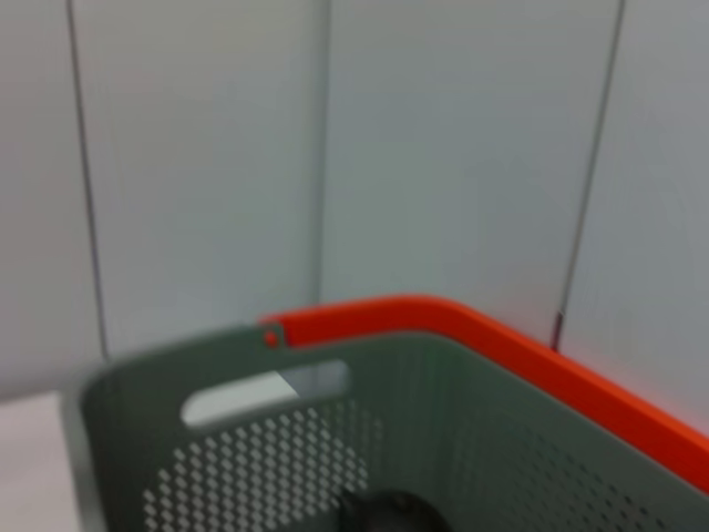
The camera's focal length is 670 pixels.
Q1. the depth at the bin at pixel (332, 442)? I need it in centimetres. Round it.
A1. roughly 46 centimetres

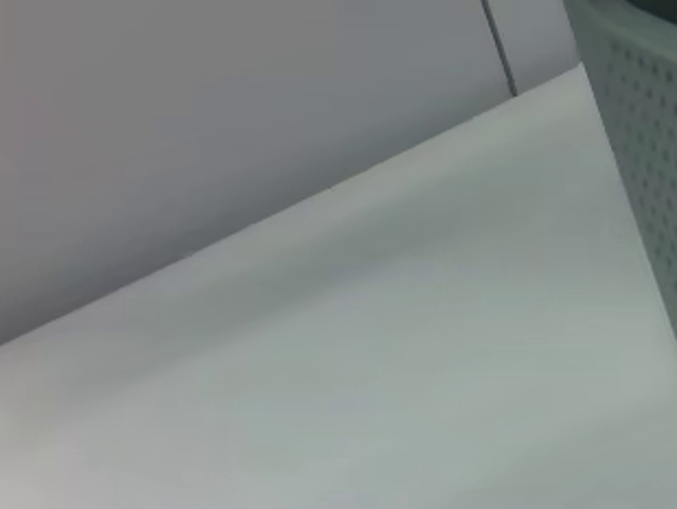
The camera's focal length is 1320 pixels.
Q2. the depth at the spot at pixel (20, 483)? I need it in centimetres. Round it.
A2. roughly 62 centimetres

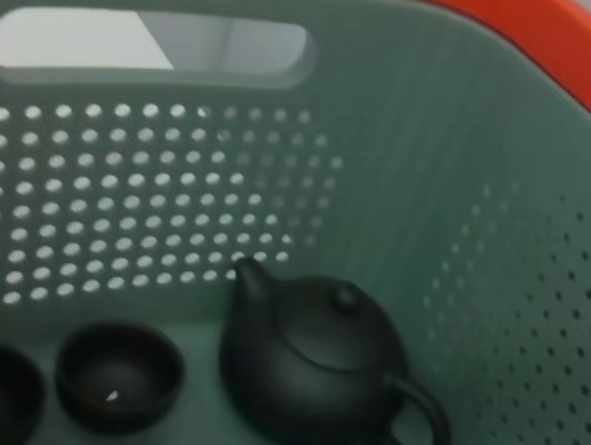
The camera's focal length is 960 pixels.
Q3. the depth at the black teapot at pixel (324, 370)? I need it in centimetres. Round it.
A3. roughly 38 centimetres

